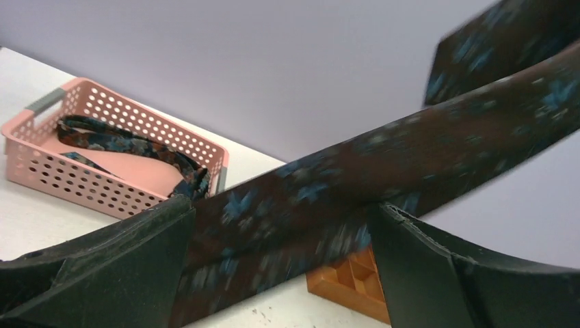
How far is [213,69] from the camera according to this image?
702 mm

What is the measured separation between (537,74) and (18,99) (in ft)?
2.277

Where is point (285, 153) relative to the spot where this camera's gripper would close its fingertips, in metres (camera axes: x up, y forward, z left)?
(0.061, 0.769, 0.003)

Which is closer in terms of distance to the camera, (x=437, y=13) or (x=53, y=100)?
(x=53, y=100)

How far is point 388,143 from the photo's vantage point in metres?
0.132

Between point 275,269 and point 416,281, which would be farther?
point 275,269

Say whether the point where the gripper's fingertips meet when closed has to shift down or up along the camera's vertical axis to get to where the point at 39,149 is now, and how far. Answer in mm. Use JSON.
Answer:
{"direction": "up", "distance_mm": 40}

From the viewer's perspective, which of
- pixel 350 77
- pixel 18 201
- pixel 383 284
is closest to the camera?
pixel 383 284

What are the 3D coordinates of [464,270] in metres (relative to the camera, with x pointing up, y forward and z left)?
(-0.023, 0.065, -0.039)

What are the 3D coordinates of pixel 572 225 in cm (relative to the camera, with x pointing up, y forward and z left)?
(-13.6, 69.3, -67.3)

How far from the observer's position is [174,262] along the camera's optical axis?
12.3 centimetres

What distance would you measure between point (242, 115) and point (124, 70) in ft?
0.958

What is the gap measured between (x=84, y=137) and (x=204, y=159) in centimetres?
21.5

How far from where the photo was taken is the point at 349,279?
2.052 feet

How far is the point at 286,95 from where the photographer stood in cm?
78.7

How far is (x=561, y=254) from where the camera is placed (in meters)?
0.691

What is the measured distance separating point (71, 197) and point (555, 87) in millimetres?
527

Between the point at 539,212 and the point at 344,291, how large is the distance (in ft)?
1.888

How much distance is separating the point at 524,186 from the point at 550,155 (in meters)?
0.100

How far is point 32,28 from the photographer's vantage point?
0.576 metres

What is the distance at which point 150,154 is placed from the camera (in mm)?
582

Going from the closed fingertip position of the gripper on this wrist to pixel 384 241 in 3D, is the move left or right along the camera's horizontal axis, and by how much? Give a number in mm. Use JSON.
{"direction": "right", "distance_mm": 45}

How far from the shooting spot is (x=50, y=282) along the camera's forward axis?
2.44 inches

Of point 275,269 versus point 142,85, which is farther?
point 142,85

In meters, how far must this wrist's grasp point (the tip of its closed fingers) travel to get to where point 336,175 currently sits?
0.034

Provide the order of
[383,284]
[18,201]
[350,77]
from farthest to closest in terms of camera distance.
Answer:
[350,77] > [18,201] > [383,284]

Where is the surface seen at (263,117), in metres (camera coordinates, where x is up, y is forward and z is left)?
(0.139, 0.817, 0.068)
